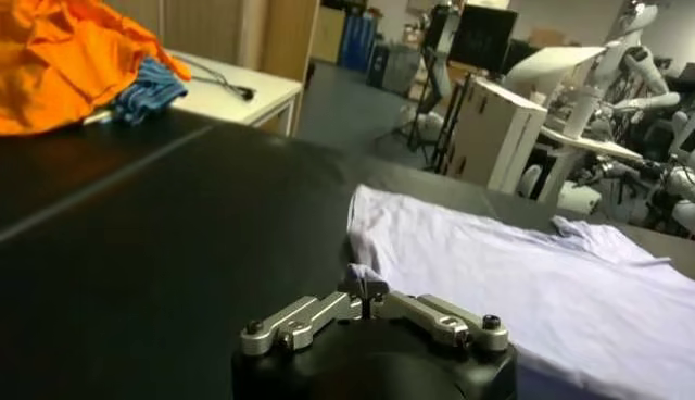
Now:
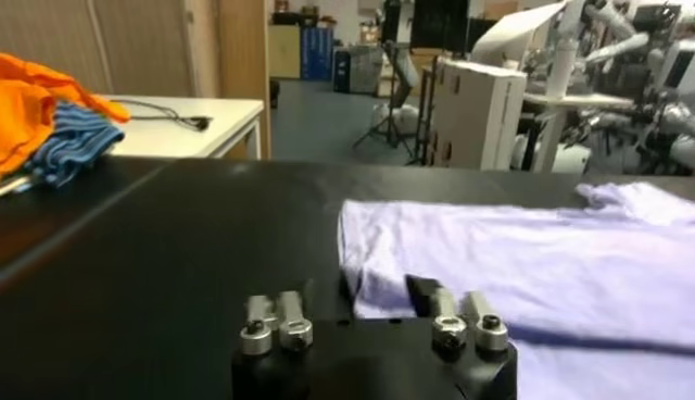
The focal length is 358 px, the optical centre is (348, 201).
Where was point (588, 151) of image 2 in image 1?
[598, 195]
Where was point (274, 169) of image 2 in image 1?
[306, 147]
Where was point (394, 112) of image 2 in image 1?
[420, 117]
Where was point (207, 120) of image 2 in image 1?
[253, 92]
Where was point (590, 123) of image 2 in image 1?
[603, 168]
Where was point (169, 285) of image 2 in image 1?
[219, 217]
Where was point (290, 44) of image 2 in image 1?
[333, 27]
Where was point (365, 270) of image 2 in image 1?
[365, 237]
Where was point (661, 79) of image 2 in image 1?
[680, 142]
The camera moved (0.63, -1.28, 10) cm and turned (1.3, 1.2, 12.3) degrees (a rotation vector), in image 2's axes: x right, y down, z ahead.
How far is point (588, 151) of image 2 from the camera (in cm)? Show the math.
In image 1: (598, 195)
Lens distortion: small
Corrected for the turn = (598, 195) rotated by (-1.3, -1.2, -12.3) degrees = (581, 152)
Parallax in x = 581 − 588 = -7 px, too small to triangulate
Depth by eye ≈ 269.0 cm
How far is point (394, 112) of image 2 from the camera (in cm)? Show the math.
In image 1: (420, 117)
Lens distortion: small
Corrected for the turn = (420, 117) rotated by (-1.3, -1.2, -12.3) degrees = (393, 113)
Parallax in x = 393 − 394 = -1 px, too small to triangulate
Depth by eye ≈ 364.4 cm
